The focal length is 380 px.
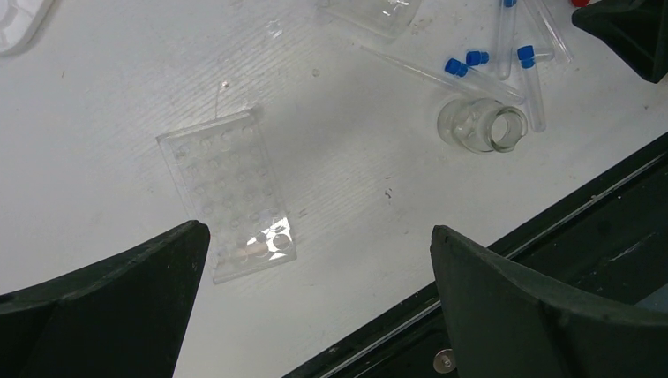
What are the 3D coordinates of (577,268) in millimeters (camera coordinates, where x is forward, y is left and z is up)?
(417, -267, -88)

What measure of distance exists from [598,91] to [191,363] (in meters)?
0.485

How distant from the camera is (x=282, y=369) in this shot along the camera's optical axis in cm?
39.4

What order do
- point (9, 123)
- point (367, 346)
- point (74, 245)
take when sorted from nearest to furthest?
point (9, 123) < point (74, 245) < point (367, 346)

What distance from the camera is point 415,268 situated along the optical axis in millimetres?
390

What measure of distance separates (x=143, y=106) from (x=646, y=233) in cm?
52.8

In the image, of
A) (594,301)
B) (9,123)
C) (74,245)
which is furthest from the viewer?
(74,245)

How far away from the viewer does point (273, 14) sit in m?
0.316

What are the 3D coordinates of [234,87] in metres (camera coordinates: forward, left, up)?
(0.324, 0.085, 0.086)

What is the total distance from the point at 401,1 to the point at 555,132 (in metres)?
0.199

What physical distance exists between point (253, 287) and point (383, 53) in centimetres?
24.8

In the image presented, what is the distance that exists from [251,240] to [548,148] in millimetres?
305

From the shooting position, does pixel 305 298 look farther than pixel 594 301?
Yes

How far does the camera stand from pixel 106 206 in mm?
330

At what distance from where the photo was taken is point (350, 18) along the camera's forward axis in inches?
12.79

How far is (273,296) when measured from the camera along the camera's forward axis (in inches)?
14.71

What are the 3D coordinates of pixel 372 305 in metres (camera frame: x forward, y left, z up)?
(0.392, -0.040, -0.119)

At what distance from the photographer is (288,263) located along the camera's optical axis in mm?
368

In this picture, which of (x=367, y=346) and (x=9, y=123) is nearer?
(x=9, y=123)

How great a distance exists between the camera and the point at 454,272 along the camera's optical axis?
120mm

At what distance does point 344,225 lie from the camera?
36.8 centimetres

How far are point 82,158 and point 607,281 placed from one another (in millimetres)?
546

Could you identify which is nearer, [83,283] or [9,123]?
[83,283]
